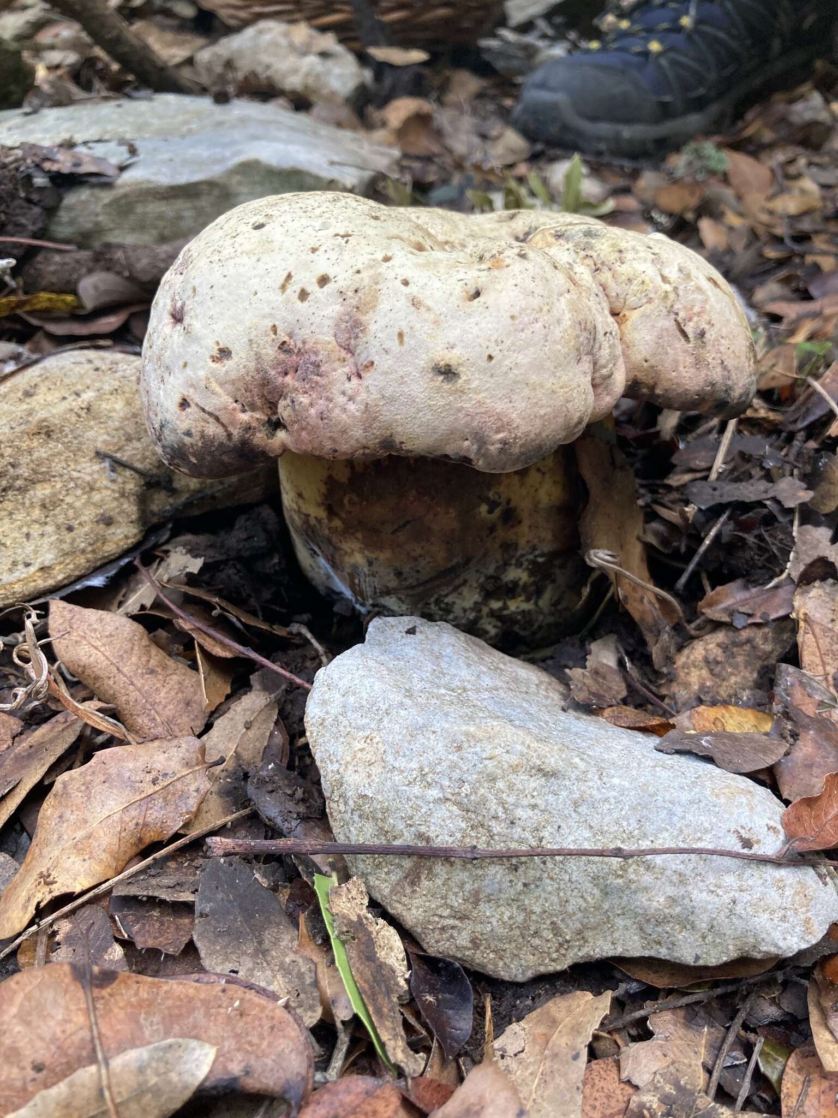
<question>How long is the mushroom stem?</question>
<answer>About 8.0 cm.</answer>
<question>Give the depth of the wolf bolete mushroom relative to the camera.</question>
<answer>About 21.5 cm.</answer>
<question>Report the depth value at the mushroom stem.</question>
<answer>About 26.6 cm.</answer>
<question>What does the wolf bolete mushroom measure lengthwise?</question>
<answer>About 13.5 cm.</answer>
